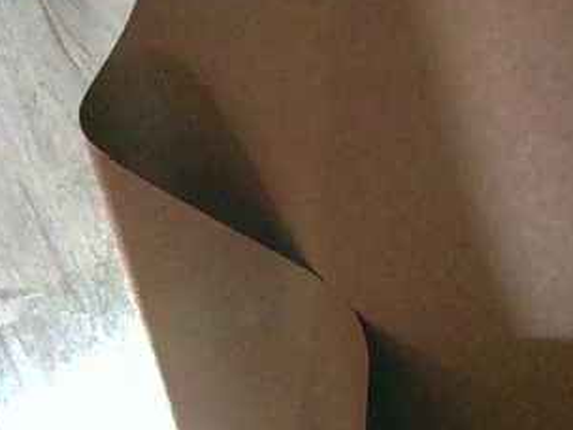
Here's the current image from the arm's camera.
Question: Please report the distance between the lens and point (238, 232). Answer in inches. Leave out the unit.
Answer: 4.2

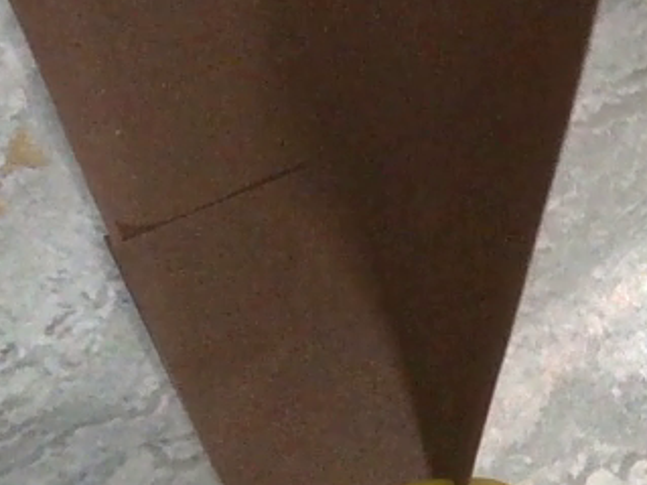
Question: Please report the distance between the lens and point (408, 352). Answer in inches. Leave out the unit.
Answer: 4.2

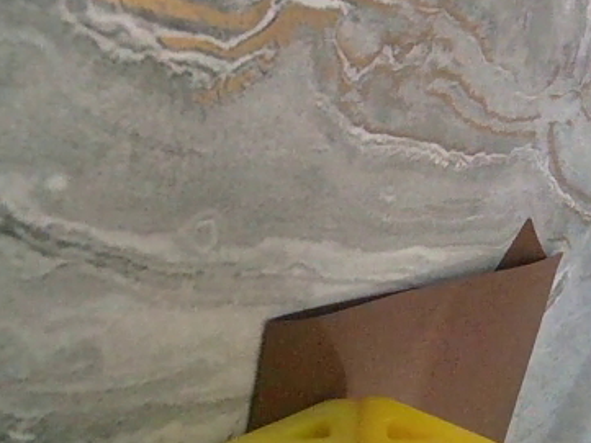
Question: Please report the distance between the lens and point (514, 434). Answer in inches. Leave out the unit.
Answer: 6.4

